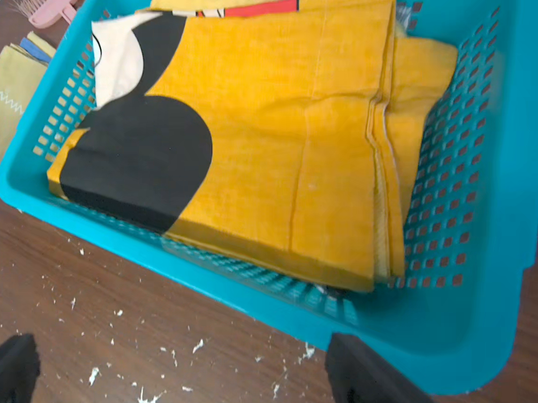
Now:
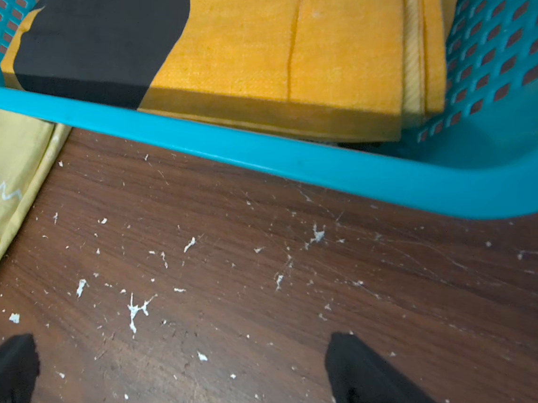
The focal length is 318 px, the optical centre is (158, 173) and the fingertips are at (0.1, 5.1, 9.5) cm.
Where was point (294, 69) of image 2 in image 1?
[294, 227]
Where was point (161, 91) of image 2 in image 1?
[187, 223]
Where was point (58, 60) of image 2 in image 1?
[100, 179]
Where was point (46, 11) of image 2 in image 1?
[91, 132]
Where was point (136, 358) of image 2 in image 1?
out of view
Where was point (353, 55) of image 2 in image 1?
[339, 227]
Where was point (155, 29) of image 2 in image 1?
[184, 169]
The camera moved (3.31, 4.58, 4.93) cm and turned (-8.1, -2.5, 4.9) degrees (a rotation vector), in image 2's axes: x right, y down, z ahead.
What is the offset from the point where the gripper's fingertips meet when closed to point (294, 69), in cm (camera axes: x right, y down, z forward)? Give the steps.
Same point in image 1: (294, 227)
Lens distortion: small, but non-square pixels can throw off triangulation
Depth by eye ≈ 16.5 cm
Right of the camera ≈ 7.1 cm
Down from the camera ≈ -5.0 cm
Offset = (right, down, depth) - fingertips = (7.1, -5.0, 16.5) - (0.1, 5.1, 9.5) = (7.0, -10.1, 7.0) cm
Between the fingers? no
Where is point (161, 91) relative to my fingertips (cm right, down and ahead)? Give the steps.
Same point in image 1: (187, 223)
Lens distortion: small, but non-square pixels can throw off triangulation
Depth by eye ≈ 19.7 cm
Right of the camera ≈ 0.2 cm
Down from the camera ≈ -4.8 cm
Offset = (right, down, depth) - fingertips = (0.2, -4.8, 19.7) - (0.1, 5.1, 9.5) = (0.1, -9.9, 10.2) cm
Between the fingers? no
